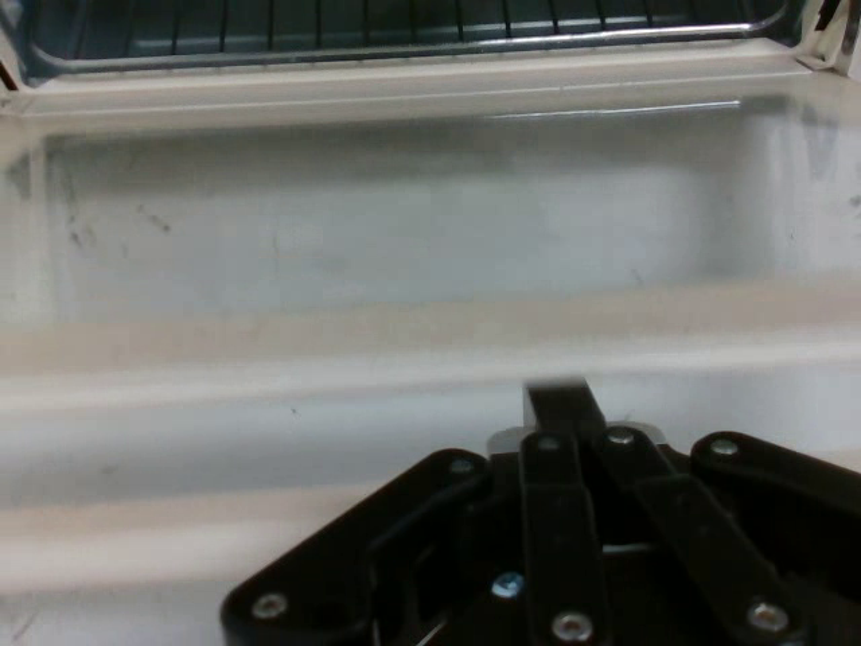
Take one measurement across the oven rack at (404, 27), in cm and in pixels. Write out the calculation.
Actual size ~ 38.0 cm
Opposite edges: (16, 41), (794, 41)
Size in pixels = 794 - 16 = 778 px
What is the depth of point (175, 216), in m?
0.421
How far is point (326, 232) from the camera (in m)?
0.415
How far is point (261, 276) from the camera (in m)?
0.402
